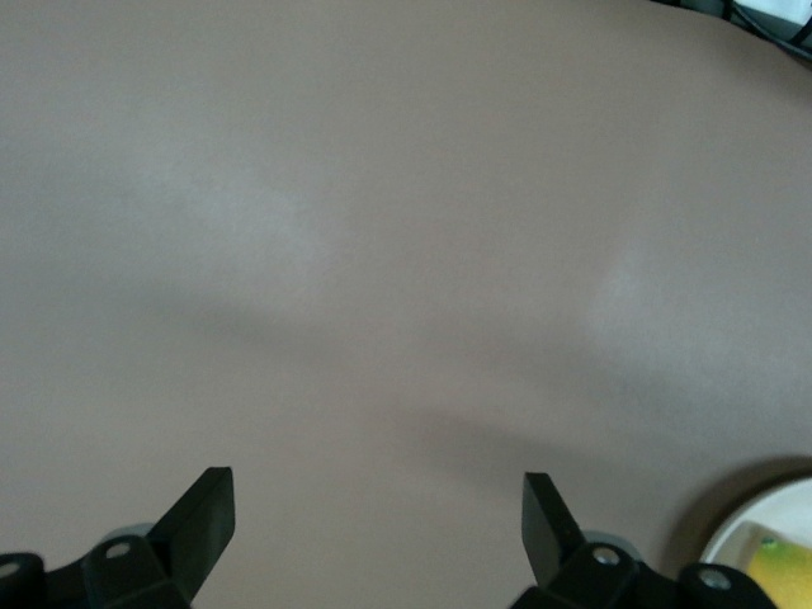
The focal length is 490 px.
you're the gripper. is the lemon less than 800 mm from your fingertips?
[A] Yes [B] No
A
